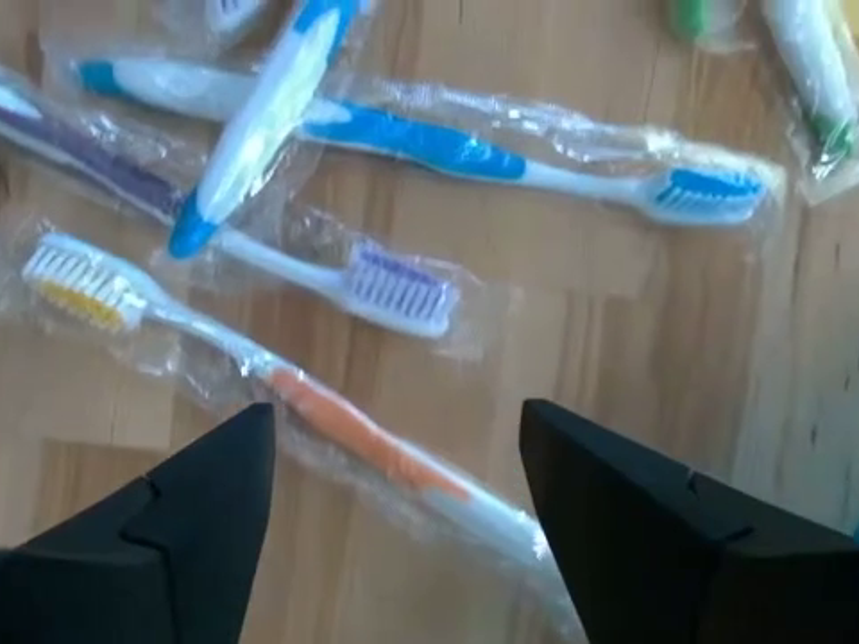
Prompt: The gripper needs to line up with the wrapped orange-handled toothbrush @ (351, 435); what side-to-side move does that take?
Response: Estimate: 1 cm to the left.

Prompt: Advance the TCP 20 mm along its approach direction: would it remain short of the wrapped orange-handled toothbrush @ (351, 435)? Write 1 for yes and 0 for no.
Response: 1

